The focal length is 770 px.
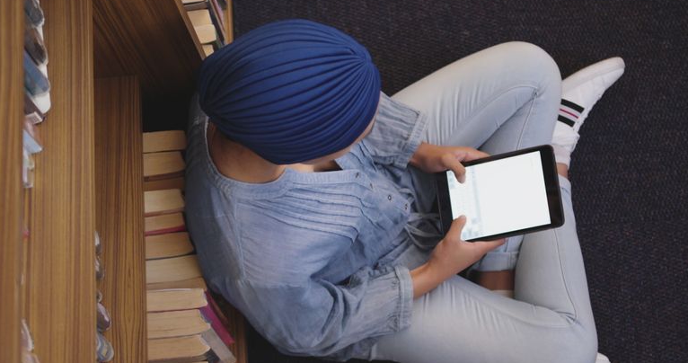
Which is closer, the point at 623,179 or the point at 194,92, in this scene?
the point at 194,92

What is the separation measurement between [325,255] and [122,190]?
0.34m

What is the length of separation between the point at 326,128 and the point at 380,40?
0.93 metres

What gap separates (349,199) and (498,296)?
14.6 inches

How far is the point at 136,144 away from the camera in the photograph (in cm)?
125

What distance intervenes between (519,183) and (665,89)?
650 mm

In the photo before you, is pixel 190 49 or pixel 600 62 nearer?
pixel 190 49

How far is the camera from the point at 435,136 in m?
1.50

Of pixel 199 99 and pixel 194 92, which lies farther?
pixel 194 92

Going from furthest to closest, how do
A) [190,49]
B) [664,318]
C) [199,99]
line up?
[664,318] > [190,49] > [199,99]

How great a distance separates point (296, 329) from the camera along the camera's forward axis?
4.05 feet

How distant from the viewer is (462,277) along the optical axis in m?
1.51

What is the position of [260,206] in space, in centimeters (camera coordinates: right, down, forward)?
(-12, 4, 113)

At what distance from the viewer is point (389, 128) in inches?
55.5

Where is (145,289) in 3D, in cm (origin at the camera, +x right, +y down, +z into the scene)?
(-31, 17, 120)

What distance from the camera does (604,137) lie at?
5.83 feet

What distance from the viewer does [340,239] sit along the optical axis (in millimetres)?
1241

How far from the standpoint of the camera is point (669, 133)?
177cm

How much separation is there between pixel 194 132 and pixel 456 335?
0.58 m

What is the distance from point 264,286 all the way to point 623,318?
0.90 meters

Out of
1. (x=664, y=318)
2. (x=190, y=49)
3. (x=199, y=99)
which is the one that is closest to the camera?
(x=199, y=99)

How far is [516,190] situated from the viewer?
4.41ft

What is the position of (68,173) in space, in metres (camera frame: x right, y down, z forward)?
(-0.33, -0.01, 0.92)
